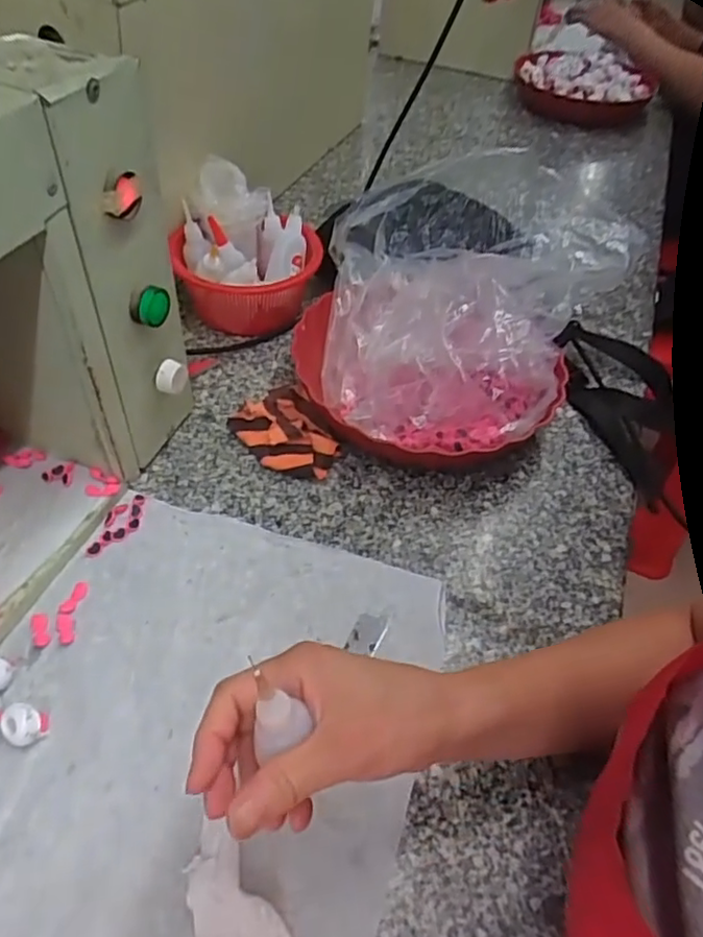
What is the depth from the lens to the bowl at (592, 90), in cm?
117.2
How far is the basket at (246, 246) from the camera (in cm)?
66.3
